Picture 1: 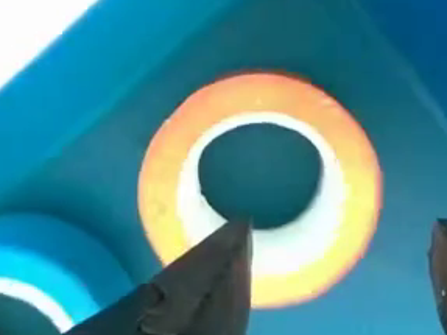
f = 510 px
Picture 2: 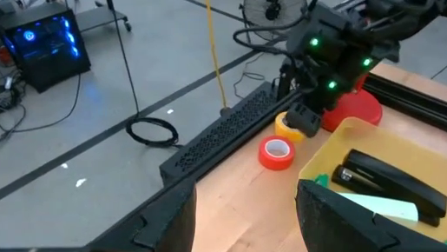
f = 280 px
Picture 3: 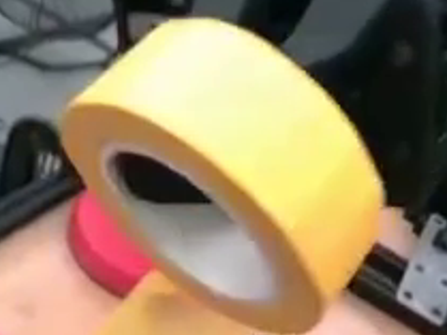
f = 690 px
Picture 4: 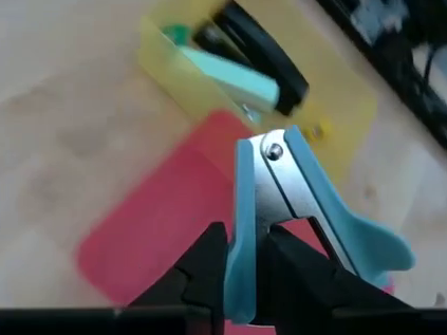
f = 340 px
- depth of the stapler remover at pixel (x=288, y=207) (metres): 0.10
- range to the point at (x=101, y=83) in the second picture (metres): 2.18
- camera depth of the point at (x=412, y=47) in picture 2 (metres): 2.59
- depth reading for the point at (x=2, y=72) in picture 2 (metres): 2.26
